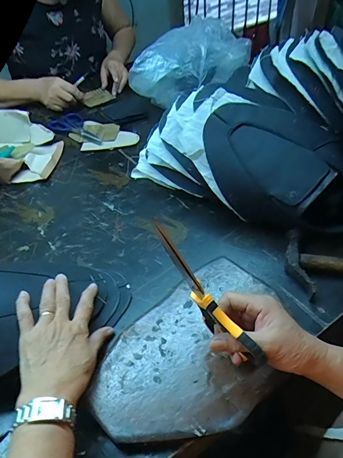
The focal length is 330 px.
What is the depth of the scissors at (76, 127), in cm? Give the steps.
Opposite edges: (46, 125), (102, 140)
True span parallel to the image plane ≈ 13.9 cm
Span in the image = √((102 − 46)² + (140 − 125)²) = 58 px
Depth = focal length × true span ÷ span in the image = 330 × 13.9 ÷ 58 = 79.1 cm
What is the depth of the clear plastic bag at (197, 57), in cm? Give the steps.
Opposite edges: (135, 92), (248, 40)
True span parallel to the image plane ≈ 30.5 cm
Span in the image = √((248 − 135)² + (92 − 40)²) = 124 px
Depth = focal length × true span ÷ span in the image = 330 × 30.5 ÷ 124 = 81.2 cm
